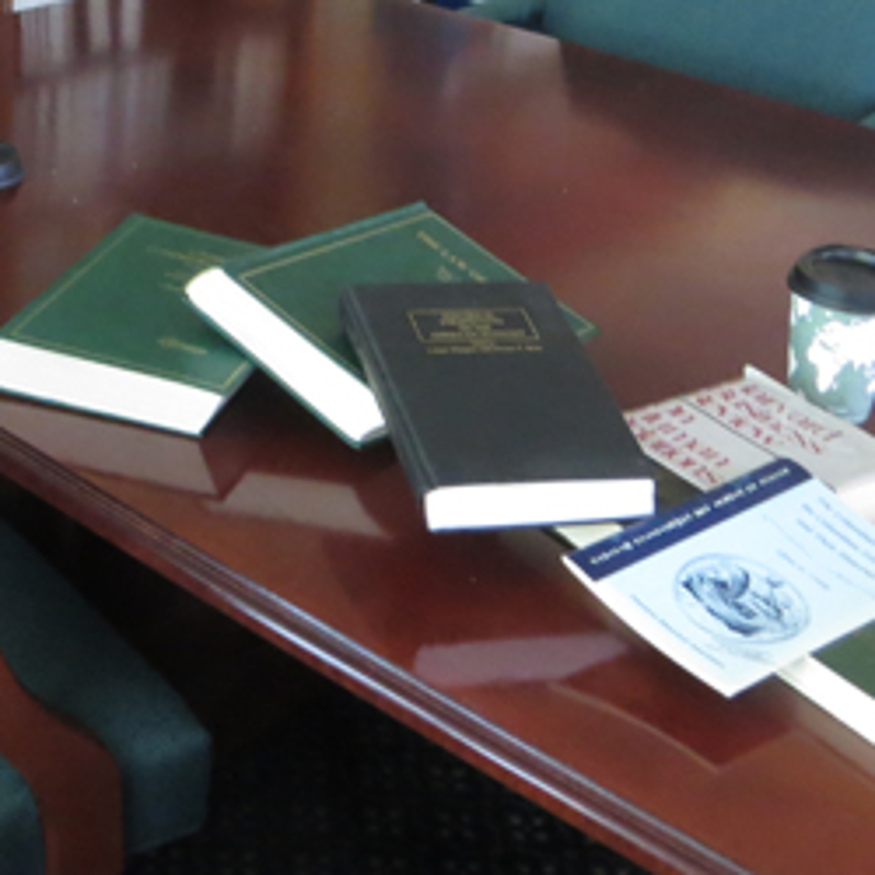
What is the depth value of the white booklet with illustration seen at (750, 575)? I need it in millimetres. around 1408 millimetres
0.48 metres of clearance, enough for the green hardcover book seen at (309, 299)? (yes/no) yes
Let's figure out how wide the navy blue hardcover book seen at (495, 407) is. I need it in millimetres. around 152 millimetres
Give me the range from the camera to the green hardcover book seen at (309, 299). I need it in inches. around 65.3 inches
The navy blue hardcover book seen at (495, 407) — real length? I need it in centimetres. around 24.4 centimetres
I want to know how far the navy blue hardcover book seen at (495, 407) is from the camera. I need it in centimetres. around 152.2 centimetres
